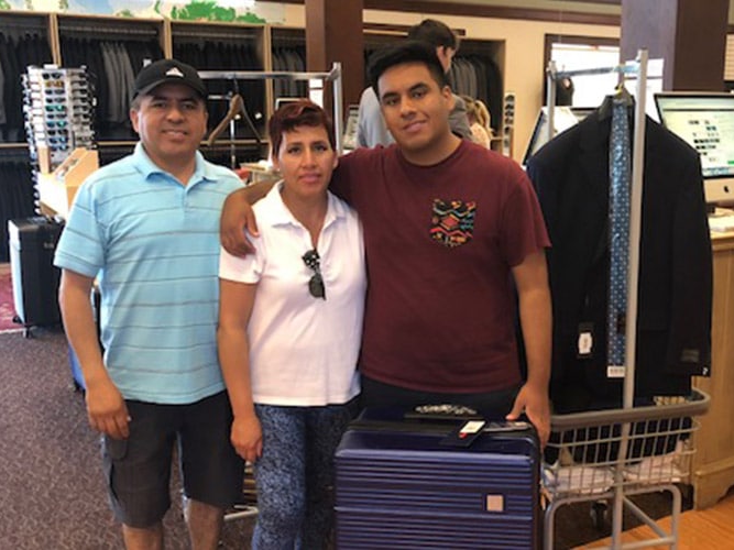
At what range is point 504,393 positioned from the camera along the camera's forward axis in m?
1.78

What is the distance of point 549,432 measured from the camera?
5.98ft

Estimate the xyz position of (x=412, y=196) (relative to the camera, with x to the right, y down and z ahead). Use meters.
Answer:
(0.10, -0.18, 1.71)

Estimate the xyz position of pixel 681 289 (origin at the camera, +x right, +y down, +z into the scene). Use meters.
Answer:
(0.81, 0.04, 1.98)

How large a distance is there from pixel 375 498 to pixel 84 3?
22.7ft

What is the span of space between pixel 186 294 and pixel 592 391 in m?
1.10

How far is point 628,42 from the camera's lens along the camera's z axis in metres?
3.64

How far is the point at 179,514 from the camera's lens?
2.78 meters

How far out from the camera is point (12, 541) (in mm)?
2606

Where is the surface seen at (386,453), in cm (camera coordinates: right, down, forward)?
(4, 36, 155)

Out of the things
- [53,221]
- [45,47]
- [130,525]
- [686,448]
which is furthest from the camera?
[45,47]

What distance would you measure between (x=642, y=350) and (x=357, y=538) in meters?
0.97

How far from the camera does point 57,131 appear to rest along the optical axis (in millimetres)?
5893

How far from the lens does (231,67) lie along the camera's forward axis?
298 inches

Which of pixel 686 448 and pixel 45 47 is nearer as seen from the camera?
pixel 686 448

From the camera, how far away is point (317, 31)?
5203 millimetres

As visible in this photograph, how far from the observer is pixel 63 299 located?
180 cm

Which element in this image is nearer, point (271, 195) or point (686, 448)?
point (271, 195)

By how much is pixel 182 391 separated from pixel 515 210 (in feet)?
2.92

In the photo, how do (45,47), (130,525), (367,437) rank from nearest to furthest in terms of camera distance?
(367,437)
(130,525)
(45,47)

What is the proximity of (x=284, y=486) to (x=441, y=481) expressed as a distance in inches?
16.9

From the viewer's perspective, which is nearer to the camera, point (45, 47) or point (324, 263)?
point (324, 263)

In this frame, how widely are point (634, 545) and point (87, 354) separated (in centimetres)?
165
